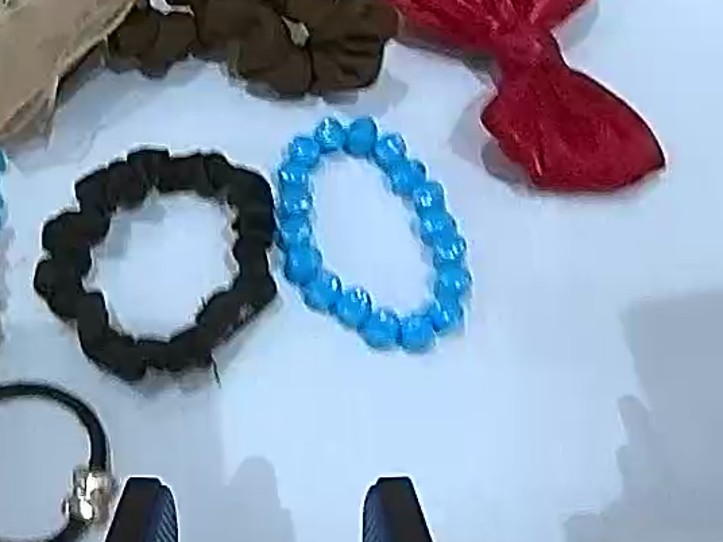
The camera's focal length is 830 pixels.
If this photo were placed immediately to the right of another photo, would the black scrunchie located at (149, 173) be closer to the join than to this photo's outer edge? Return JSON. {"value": "yes"}
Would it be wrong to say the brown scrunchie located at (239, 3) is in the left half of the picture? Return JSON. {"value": "no"}
